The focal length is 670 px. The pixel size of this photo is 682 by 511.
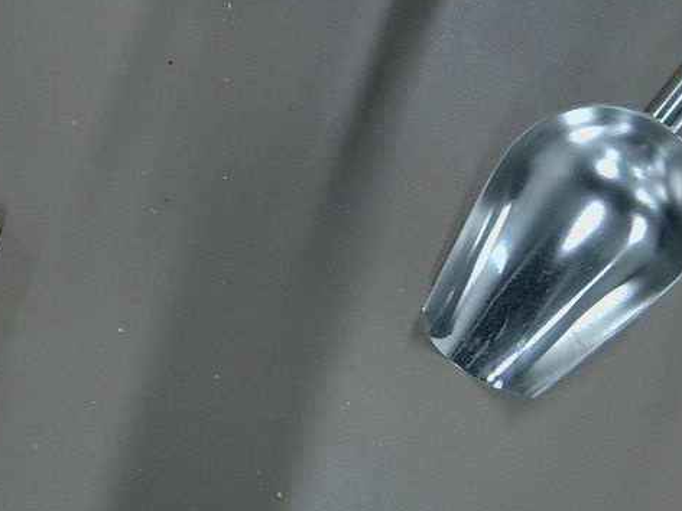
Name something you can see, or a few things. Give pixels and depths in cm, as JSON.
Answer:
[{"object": "metal scoop", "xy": [568, 253], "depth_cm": 31.0}]

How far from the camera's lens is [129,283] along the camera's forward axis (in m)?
0.345

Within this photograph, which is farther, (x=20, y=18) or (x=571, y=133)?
(x=20, y=18)

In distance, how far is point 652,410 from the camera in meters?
0.331

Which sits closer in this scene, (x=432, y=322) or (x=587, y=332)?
(x=587, y=332)

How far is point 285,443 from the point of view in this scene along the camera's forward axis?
33.9 cm

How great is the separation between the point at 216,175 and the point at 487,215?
13.9cm

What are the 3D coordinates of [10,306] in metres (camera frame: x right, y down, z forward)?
(-0.170, 0.026, 0.348)

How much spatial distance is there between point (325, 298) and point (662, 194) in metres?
0.165

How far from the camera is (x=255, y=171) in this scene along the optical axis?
0.343 metres

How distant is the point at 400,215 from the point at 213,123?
0.108m

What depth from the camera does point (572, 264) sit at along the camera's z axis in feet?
1.015

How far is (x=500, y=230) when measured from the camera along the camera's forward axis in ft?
1.022

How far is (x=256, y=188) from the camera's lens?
0.343m

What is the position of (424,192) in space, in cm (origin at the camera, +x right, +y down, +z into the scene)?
(4.2, -3.2, 33.8)

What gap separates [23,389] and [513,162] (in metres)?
0.269

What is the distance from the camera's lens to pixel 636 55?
1.098 ft

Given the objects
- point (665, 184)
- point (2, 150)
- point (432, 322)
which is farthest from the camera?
point (2, 150)
